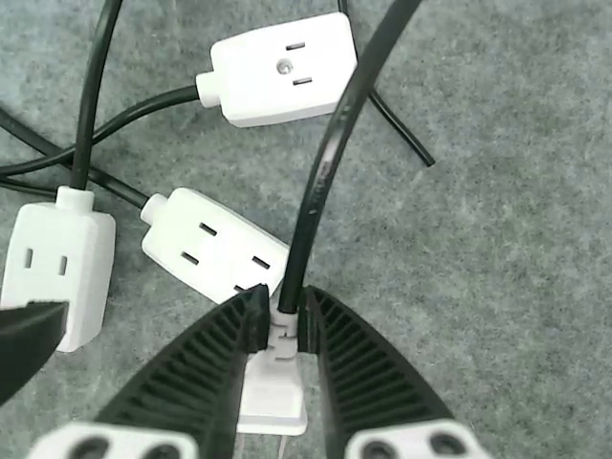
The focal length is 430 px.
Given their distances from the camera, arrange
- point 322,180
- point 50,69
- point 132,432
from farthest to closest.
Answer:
point 50,69
point 322,180
point 132,432

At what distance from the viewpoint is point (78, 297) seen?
0.488ft

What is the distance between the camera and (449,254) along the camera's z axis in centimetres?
17.4

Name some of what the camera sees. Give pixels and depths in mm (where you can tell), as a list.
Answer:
- black cord (325, 163)
- white two-prong plug (274, 387): 130 mm

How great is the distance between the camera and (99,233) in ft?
0.50

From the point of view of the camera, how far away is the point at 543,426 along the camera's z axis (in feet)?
0.59

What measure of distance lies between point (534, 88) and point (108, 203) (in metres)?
0.17

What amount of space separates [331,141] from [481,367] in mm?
122

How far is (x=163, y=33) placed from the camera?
0.17 metres

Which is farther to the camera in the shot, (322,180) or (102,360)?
(102,360)

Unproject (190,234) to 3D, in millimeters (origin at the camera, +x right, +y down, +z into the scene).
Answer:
(-44, 2, 151)

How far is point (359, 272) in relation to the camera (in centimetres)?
17.3

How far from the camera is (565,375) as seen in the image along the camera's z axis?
0.584 feet

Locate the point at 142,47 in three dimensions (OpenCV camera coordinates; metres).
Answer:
(-0.067, -0.070, 0.167)

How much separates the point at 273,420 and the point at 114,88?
0.441 ft

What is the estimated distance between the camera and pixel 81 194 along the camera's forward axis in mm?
154

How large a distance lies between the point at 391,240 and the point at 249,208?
0.06m

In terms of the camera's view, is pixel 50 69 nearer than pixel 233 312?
No
